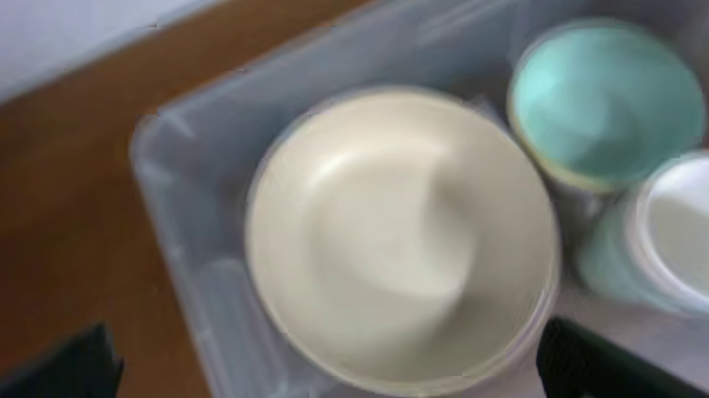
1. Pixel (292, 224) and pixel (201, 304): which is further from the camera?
pixel (292, 224)
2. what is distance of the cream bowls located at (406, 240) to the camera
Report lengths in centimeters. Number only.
34.3
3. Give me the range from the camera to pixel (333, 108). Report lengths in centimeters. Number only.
32.2
